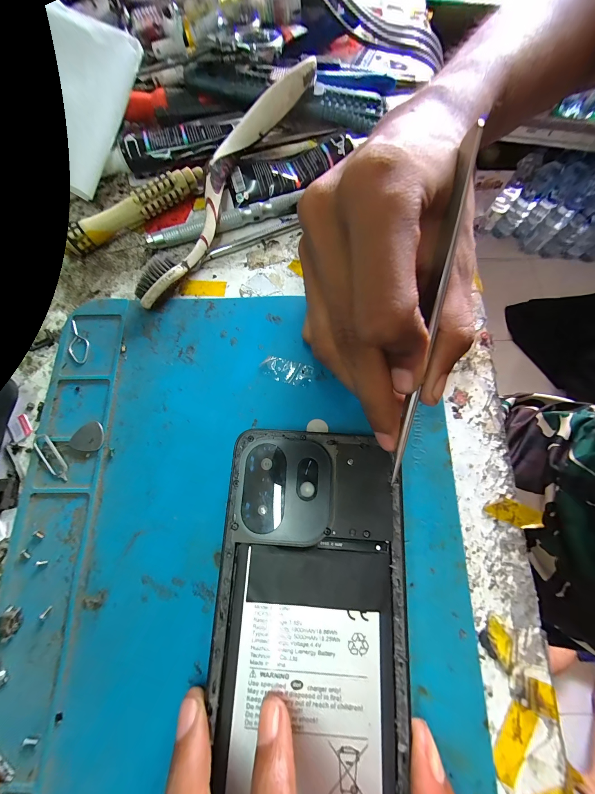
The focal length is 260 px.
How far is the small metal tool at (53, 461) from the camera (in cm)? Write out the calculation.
Edge pixels: (38, 437), (65, 481)
Physical span across the line of sight ≈ 2.5 cm
Span in the image = √((65 − 38)² + (481 − 437)²) = 52 px
Depth = focal length × physical span ÷ span in the image = 260 × 2.5 ÷ 52 = 12.5 cm
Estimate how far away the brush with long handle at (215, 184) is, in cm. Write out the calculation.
Edge pixels: (303, 59), (145, 309)
Physical span across the line of sight ≈ 16.8 cm
Span in the image = √((303 − 145)² + (309 − 59)²) = 296 px
Depth = focal length × physical span ÷ span in the image = 260 × 16.8 ÷ 296 = 14.8 cm
